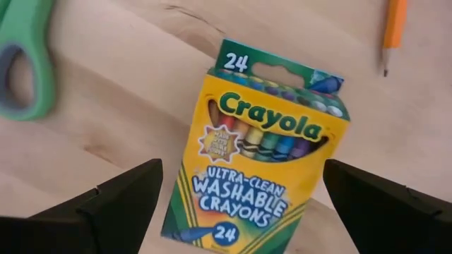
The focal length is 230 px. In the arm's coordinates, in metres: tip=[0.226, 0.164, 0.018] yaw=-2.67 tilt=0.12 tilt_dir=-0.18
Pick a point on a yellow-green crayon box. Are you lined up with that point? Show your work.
Yellow-green crayon box: at (269, 125)
Where the gripper would land: (250, 166)
Gap right in the picture ≈ 0.008 m
Gap up in the picture ≈ 0.021 m
Picture right, in the arm's axes = (cos(yaw), sin(yaw)) = (cos(-2.67), sin(-2.67)) = (-0.891, -0.454)
Picture up, in the arm's axes = (-sin(yaw), cos(yaw)) = (0.454, -0.891)
Move = gap right × picture right + gap up × picture up = 0.008 × (-0.891, -0.454) + 0.021 × (0.454, -0.891) = (0.002, -0.022) m
Target = tip + move = (0.226, 0.164) + (0.002, -0.022) = (0.228, 0.142) m
Length of the move = √(0.002² + (-0.022)²) = 0.022 m
Lined up (within 0.02 m)? 0.022 ≥ 0.02, so no
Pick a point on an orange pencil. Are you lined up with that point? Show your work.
Orange pencil: at (393, 31)
Where the gripper would land: (250, 166)
Gap right in the picture ≈ 0.068 m
Gap up in the picture ≈ 0.064 m
Picture right, in the arm's axes = (cos(yaw), sin(yaw)) = (cos(-2.67), sin(-2.67)) = (-0.891, -0.454)
Picture up, in the arm's axes = (-sin(yaw), cos(yaw)) = (0.454, -0.891)
Move = gap right × picture right + gap up × picture up = 0.068 × (-0.891, -0.454) + 0.064 × (0.454, -0.891) = (-0.032, -0.088) m
Target = tip + move = (0.226, 0.164) + (-0.032, -0.088) = (0.194, 0.076) m
Length of the move = √((-0.032)² + (-0.088)²) = 0.094 m
Lined up (within 0.02 m)? 0.094 ≥ 0.02, so no
